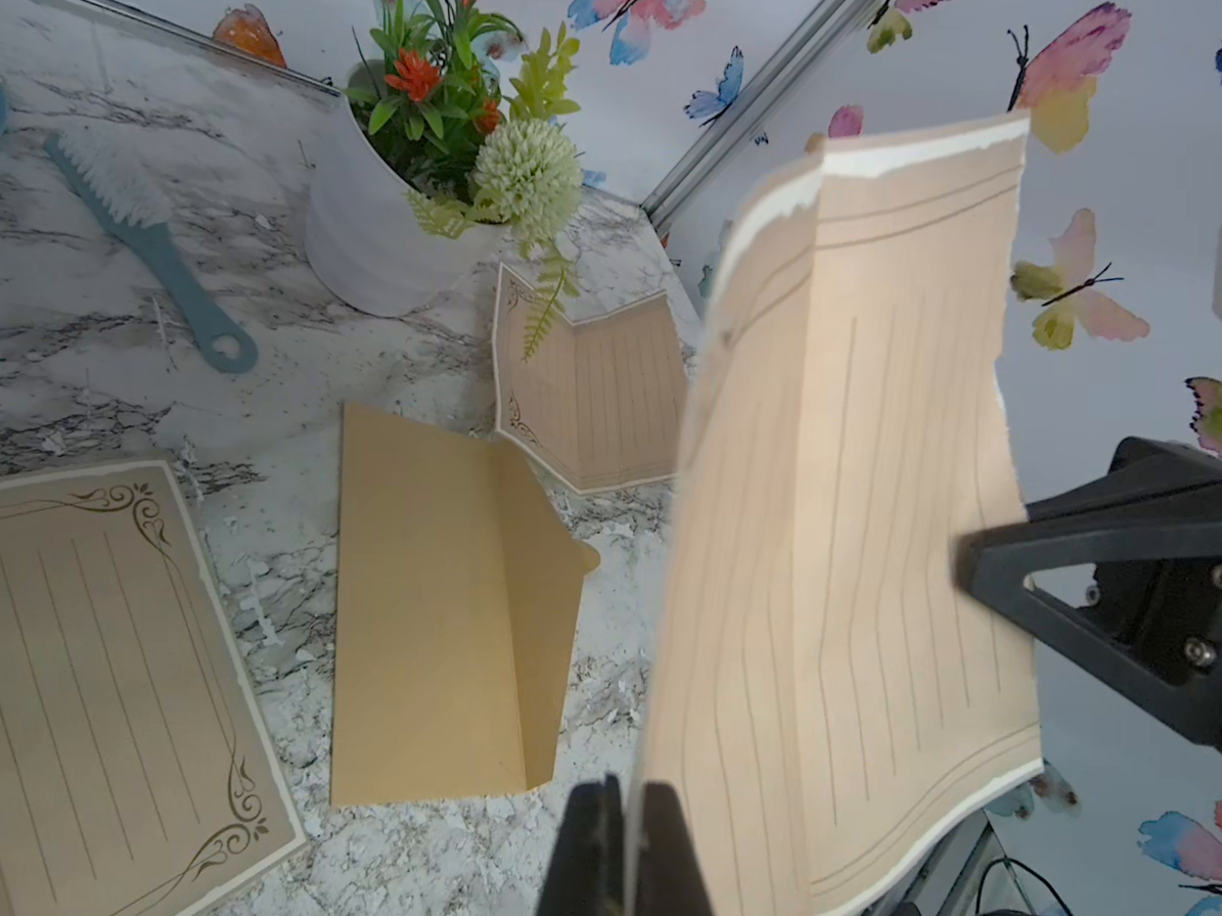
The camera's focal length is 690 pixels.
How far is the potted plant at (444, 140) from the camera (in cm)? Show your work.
Physical size ≈ 15.2 cm
Opposite edges: (327, 125), (578, 159)
Size in pixels = √((578 − 327)² + (159 − 125)²) = 253 px
Distance from the camera = focal length × physical size / size in pixels = 690 × 15.2 / 253 = 41.5 cm
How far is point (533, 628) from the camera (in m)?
0.435
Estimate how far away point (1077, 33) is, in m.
0.652
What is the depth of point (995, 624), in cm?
19.5
